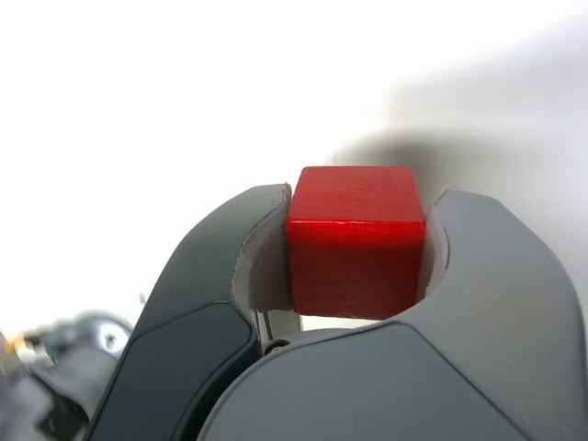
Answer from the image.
1. Of the two, point column 438, row 107 and the red cube at column 357, row 240, which is closest to the camera?
red cube at column 357, row 240
2. Of the two, point column 49, row 375 and point column 441, row 171, which is closest to the camera?
point column 441, row 171
3. Of the two, point column 549, row 28 and point column 204, row 302, which is closest to the camera?
point column 204, row 302
4. How far are point column 491, row 183 and the red cube at column 357, row 240 from each other? Measure in meters. A rough figure will do.
0.18
